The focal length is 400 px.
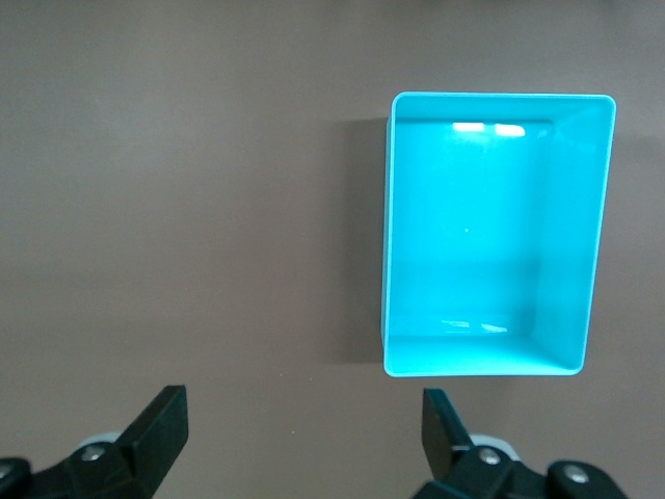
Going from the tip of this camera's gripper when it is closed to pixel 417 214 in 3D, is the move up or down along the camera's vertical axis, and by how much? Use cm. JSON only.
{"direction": "up", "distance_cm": 10.9}

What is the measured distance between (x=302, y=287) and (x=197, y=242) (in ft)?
0.504

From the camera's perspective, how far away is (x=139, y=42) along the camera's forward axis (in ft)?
1.622

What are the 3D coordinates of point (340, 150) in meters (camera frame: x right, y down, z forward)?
(0.007, -0.131, 0.523)

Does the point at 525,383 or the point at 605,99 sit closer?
the point at 605,99

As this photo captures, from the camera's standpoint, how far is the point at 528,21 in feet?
1.635

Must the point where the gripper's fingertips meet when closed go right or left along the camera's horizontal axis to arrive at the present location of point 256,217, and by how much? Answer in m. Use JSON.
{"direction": "left", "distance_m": 0.094}

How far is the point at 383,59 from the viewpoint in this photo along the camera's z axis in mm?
504

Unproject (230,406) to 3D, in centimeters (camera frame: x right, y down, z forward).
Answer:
(-15.3, 22.8, 58.5)

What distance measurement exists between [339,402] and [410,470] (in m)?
0.159

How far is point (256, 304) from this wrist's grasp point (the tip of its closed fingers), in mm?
406

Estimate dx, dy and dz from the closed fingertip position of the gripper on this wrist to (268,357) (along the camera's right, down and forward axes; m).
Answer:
(-0.084, 0.091, 0.408)

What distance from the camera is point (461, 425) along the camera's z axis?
0.399 ft

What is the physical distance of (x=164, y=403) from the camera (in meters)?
0.132

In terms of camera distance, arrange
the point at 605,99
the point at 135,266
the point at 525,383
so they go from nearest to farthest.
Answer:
the point at 605,99 < the point at 135,266 < the point at 525,383

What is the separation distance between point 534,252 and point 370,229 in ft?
0.757

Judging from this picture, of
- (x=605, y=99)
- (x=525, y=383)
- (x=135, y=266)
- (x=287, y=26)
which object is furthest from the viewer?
(x=525, y=383)

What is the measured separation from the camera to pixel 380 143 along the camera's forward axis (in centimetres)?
52.2

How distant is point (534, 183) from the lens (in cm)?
53.6

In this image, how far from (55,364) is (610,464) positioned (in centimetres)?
84.0

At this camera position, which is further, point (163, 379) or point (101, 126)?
point (163, 379)

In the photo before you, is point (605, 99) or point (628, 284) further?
point (628, 284)

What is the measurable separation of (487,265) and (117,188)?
508 millimetres

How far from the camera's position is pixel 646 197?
1.772ft

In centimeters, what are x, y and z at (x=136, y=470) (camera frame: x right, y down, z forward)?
(-5.6, 6.2, 11.2)

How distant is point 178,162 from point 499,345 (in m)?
0.492

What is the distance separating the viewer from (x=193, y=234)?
0.538 meters
